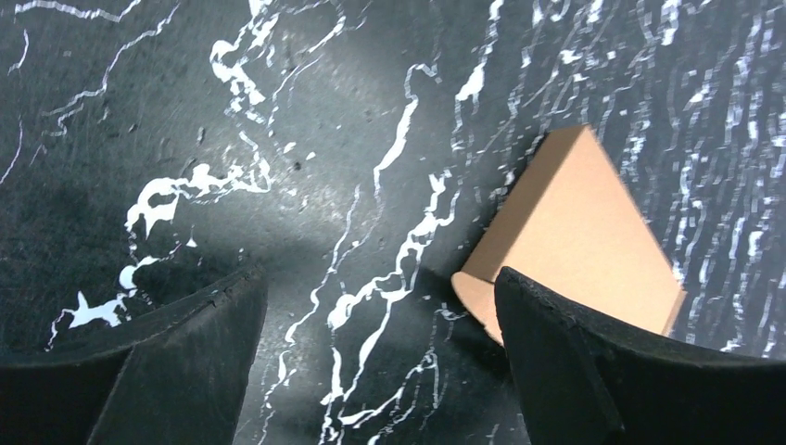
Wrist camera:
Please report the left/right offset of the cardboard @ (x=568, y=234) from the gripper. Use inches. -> That's 4.9 inches to the right.
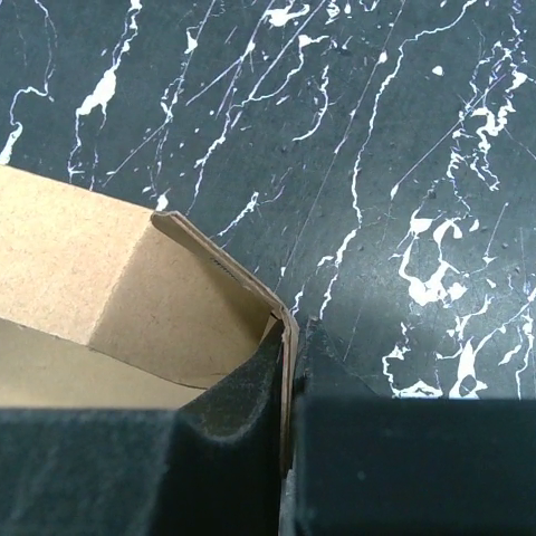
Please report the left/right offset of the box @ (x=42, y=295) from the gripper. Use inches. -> That's 2.1 inches to the left.
